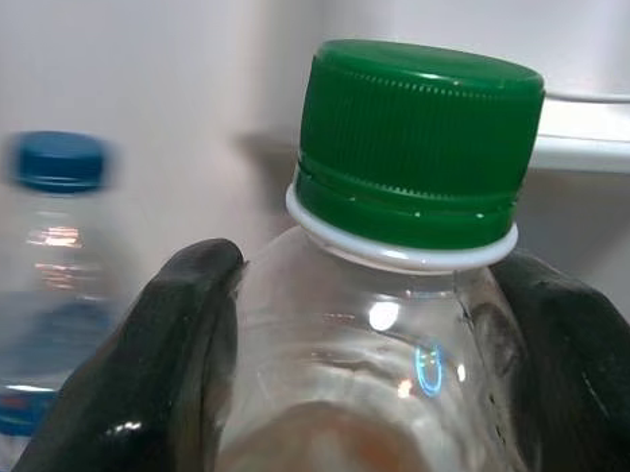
The distance from the camera to the point at (470, 64) comes out to 6.6 centimetres.
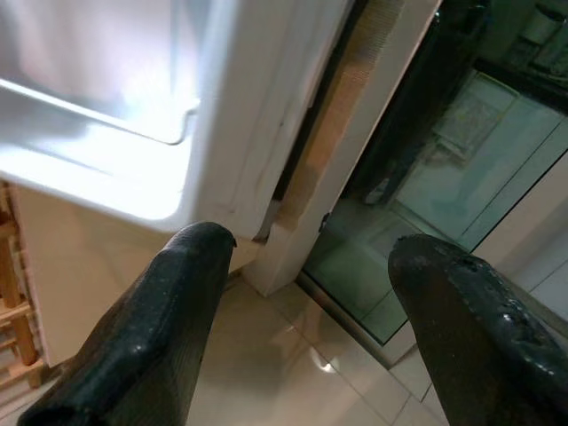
The distance from the camera to the point at (493, 37) comes out to 94.4 centimetres.
